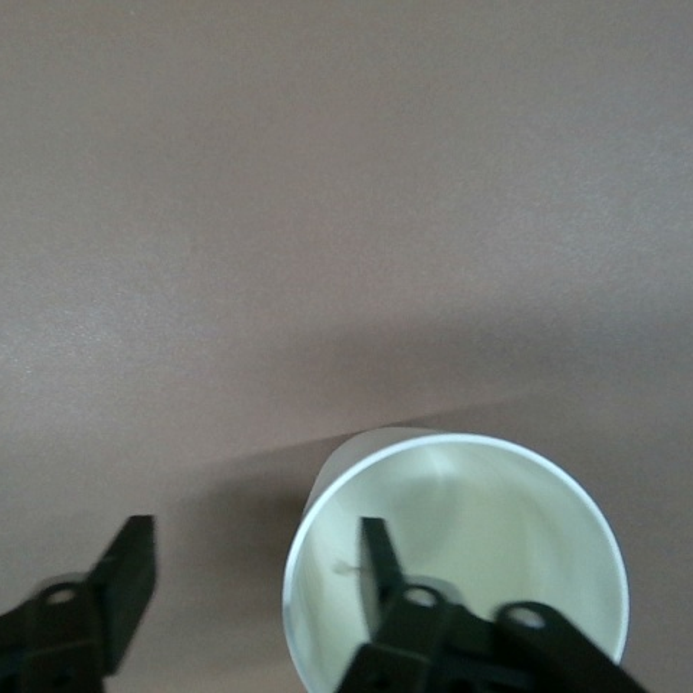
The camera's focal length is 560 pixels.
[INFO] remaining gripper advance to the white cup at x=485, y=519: 2.7 centimetres
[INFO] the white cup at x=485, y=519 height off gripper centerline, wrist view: 0.3 centimetres up
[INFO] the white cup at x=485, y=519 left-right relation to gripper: right
